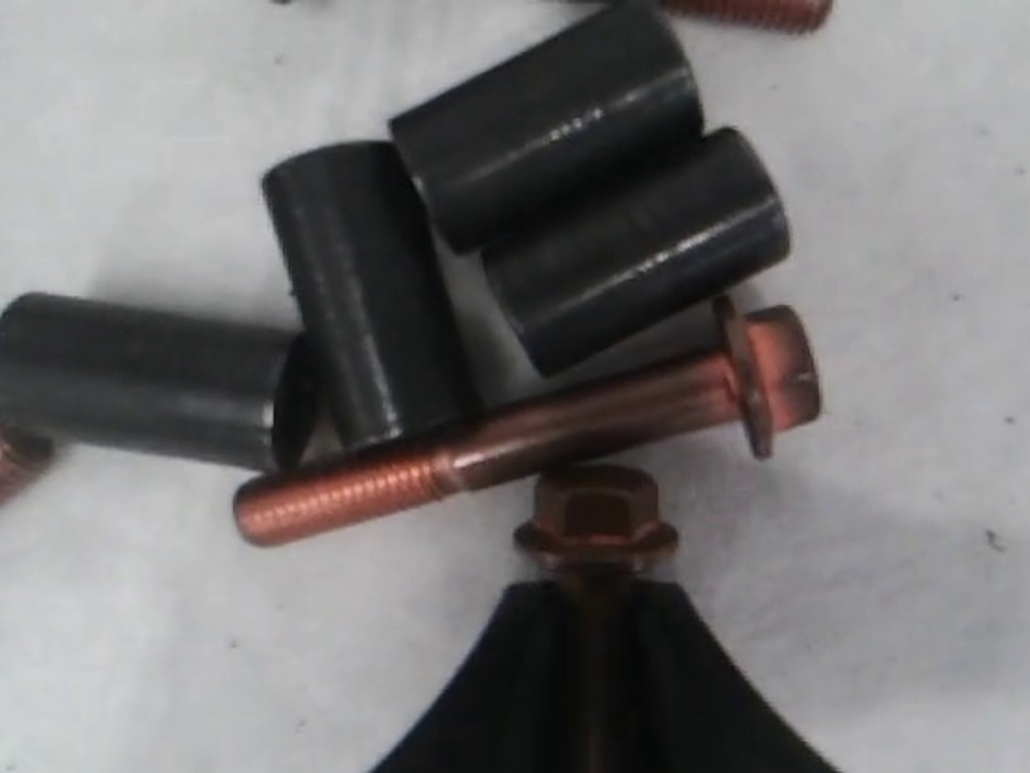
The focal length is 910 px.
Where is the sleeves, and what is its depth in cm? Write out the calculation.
Pixel: (550, 124)
Endpoints: (418, 189), (685, 55)
Apparent size = √((685 − 418)² + (189 − 55)²) = 299 px
True size ≈ 3.4 cm
Depth = focal length × true size / apparent size = 910 × 3.4 / 299 = 10.3 cm
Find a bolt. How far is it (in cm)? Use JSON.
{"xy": [598, 527], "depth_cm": 10.7}
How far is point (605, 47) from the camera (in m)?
0.10
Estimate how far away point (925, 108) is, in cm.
11.9
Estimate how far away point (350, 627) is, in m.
0.12
